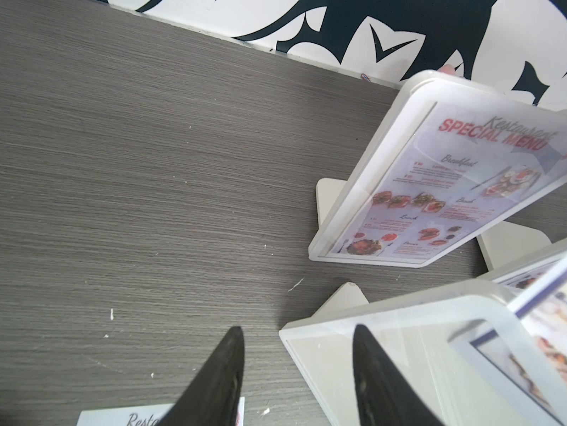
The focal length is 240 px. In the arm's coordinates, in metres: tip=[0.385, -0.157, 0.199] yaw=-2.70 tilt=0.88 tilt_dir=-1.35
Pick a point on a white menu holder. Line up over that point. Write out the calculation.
White menu holder: pixel (414, 323)
Where the gripper would land: (252, 320)
Error right in the image ≈ 0.066 m
Error up in the image ≈ 0.003 m
Image right, in the arm's axes = (cos(yaw), sin(yaw)) = (cos(-2.70), sin(-2.70)) = (-0.904, -0.427)
Image up, in the arm's axes = (-sin(yaw), cos(yaw)) = (0.427, -0.904)
Move = error right × image right + error up × image up = 0.066 × (-0.904, -0.427) + 0.003 × (0.427, -0.904) = (-0.058, -0.031) m
Target = tip + move = (0.385, -0.157) + (-0.058, -0.031) = (0.327, -0.188) m
Distance to move = √((-0.058)² + (-0.031)²) = 0.066 m
Already lined up (within 0.02 m)? 0.066 ≥ 0.02, so no
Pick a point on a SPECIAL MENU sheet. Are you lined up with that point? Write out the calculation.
SPECIAL MENU sheet: pixel (475, 162)
Where the gripper would land: (252, 320)
Error right in the image ≈ 0.136 m
Error up in the image ≈ 0.101 m
Image right, in the arm's axes = (cos(yaw), sin(yaw)) = (cos(-2.70), sin(-2.70)) = (-0.904, -0.427)
Image up, in the arm's axes = (-sin(yaw), cos(yaw)) = (0.427, -0.904)
Move = error right × image right + error up × image up = 0.136 × (-0.904, -0.427) + 0.101 × (0.427, -0.904) = (-0.080, -0.149) m
Target = tip + move = (0.385, -0.157) + (-0.080, -0.149) = (0.305, -0.306) m
Distance to move = √((-0.080)² + (-0.149)²) = 0.169 m
Lined up (within 0.02 m)? 0.169 ≥ 0.02, so no
